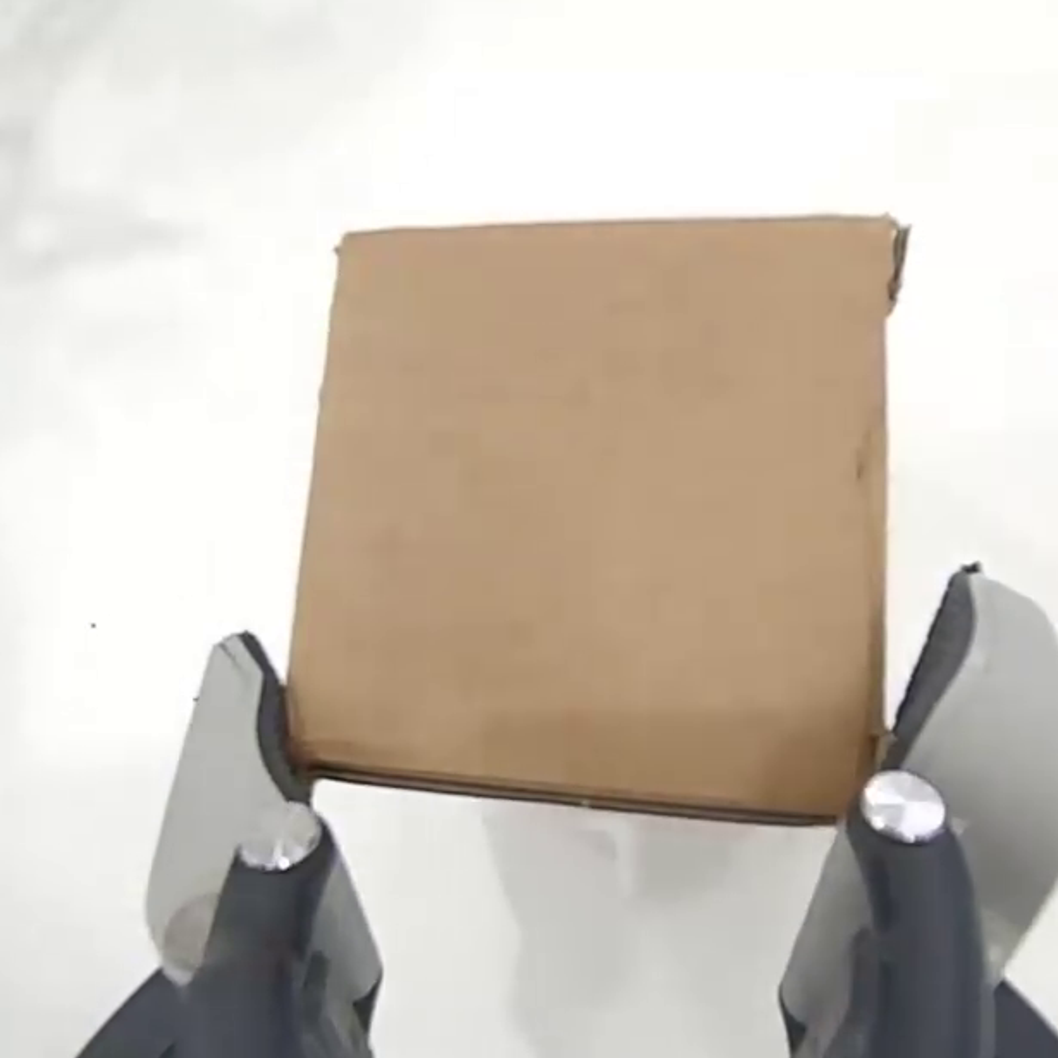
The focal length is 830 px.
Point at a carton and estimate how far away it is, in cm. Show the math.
Pixel: (596, 518)
Edges: (582, 805), (606, 221)
Apparent size = sqrt((606 - 582)^2 + (805 - 221)^2) = 584 px
Actual size: about 7.7 cm
Depth = focal length * actual size / apparent size = 830 * 7.7 / 584 = 10.9 cm
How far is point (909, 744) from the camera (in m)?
0.09
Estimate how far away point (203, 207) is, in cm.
25.2
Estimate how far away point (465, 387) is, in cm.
11.0
